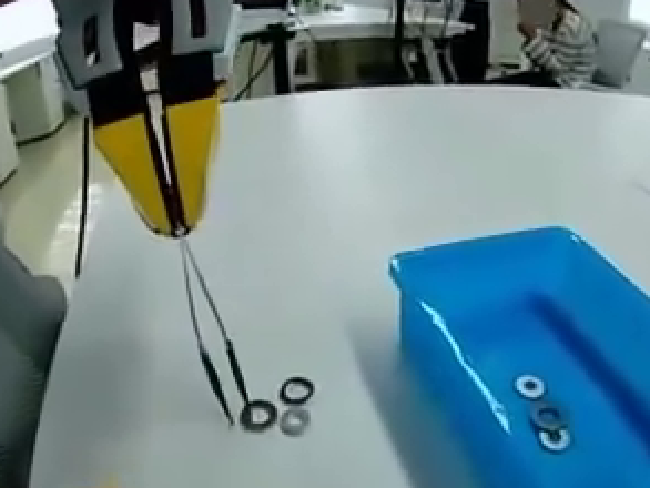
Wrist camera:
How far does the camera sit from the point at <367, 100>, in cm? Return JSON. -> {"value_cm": 72.9}
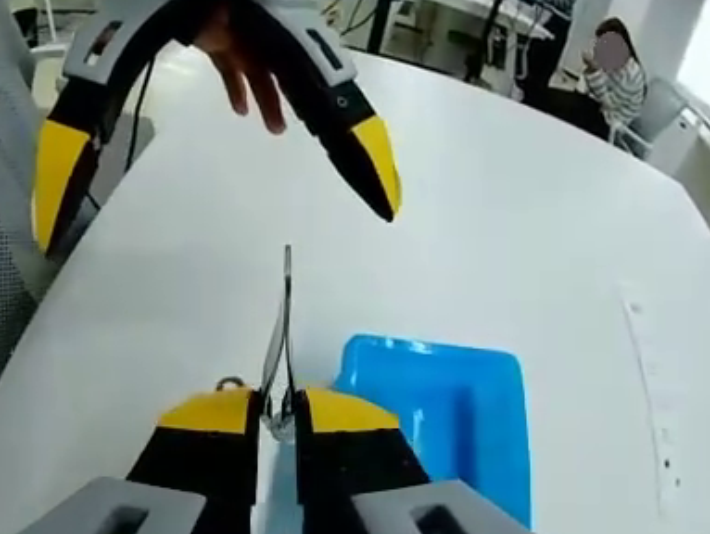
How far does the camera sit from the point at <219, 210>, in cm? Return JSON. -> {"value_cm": 32.3}
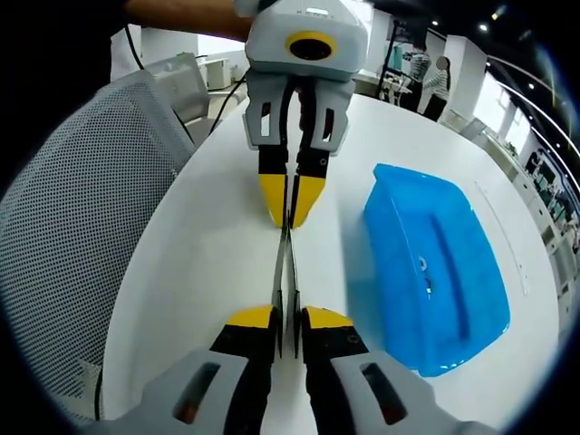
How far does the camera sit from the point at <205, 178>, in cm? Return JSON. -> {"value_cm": 20.1}
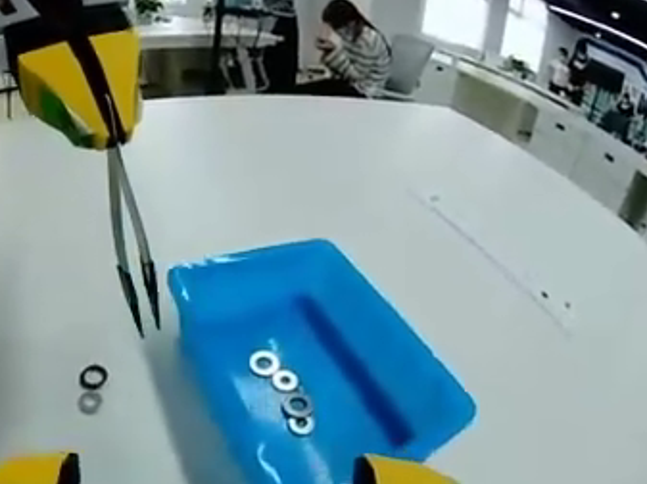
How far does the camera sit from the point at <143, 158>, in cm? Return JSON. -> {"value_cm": 48.5}
